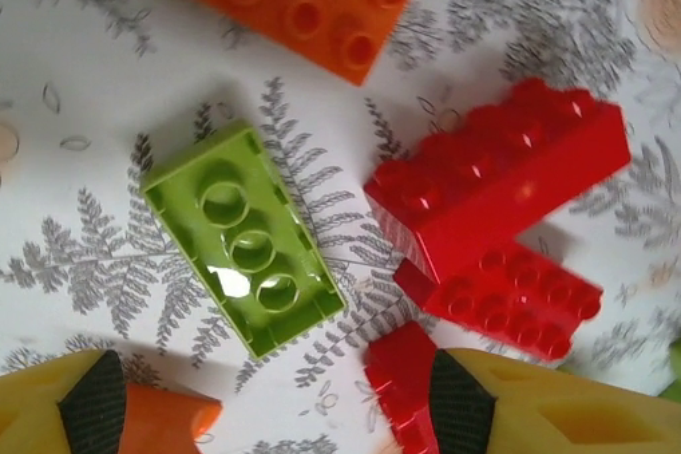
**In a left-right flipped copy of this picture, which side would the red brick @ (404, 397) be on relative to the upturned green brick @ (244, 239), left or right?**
left

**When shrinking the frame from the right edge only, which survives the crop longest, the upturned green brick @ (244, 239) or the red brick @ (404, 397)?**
the upturned green brick

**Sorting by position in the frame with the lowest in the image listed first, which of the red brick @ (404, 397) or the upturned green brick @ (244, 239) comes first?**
the red brick

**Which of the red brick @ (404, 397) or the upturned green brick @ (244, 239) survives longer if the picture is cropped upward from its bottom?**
the upturned green brick

